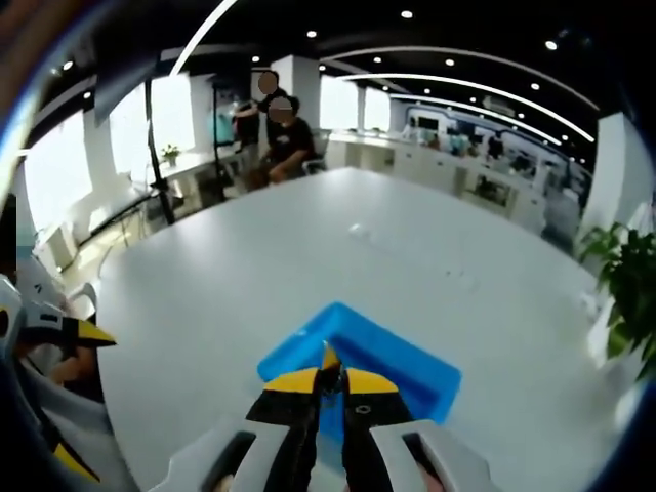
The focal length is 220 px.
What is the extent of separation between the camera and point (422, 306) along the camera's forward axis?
1.026 feet

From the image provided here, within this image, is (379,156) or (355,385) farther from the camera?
(379,156)

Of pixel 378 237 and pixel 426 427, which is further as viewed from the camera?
pixel 378 237

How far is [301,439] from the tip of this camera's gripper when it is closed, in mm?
80

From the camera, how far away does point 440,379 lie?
0.186 meters

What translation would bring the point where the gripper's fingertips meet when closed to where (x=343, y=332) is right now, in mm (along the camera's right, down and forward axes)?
(12, 26, 132)

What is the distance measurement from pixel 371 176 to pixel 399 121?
17.287 feet

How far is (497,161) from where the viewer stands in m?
2.832

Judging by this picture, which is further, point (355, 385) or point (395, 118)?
point (395, 118)

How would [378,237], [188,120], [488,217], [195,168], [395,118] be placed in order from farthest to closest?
[395,118] > [188,120] > [195,168] > [488,217] > [378,237]

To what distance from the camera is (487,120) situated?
10.176 ft

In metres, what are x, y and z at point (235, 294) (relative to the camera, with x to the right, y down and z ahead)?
(-0.155, 0.054, 0.326)

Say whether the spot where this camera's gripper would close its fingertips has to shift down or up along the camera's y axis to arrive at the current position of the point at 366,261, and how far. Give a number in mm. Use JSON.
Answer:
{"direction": "up", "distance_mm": 61}

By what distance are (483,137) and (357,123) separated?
299.2 cm

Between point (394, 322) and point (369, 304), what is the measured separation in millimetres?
47

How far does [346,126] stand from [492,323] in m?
5.158

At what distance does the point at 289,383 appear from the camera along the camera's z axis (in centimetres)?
8.2

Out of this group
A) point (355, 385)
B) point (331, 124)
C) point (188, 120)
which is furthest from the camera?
point (331, 124)

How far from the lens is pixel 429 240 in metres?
0.477

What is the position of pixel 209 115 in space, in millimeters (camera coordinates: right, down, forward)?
(-1021, -1235, 1310)

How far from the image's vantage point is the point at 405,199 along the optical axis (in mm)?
694

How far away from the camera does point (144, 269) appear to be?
36.5cm

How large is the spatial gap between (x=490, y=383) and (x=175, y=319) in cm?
46.8

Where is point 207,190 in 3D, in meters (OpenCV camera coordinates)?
(-1.466, -0.851, 2.189)

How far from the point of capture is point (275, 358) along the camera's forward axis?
7.54 inches

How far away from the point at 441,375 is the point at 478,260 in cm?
34.3

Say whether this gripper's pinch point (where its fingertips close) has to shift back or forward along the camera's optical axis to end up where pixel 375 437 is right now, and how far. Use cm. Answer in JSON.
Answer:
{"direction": "back", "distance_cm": 7.8}
